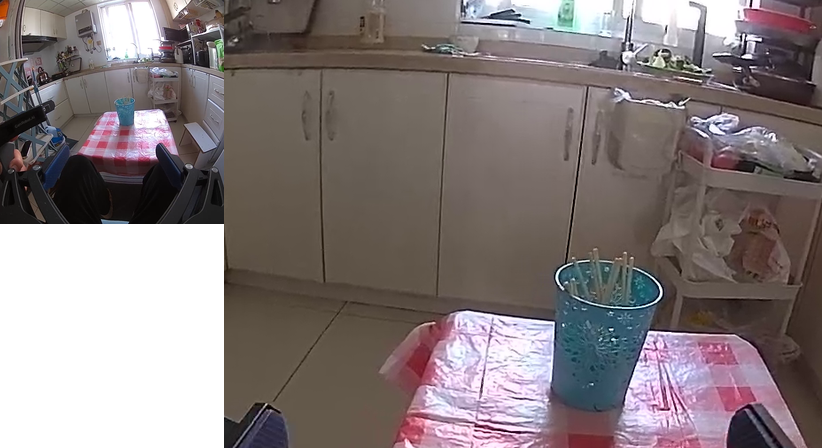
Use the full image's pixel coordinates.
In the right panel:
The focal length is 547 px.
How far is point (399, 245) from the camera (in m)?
1.607
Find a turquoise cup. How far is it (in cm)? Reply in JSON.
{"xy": [604, 340], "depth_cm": 61.7}
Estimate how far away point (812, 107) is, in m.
1.337
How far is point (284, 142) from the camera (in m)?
1.511
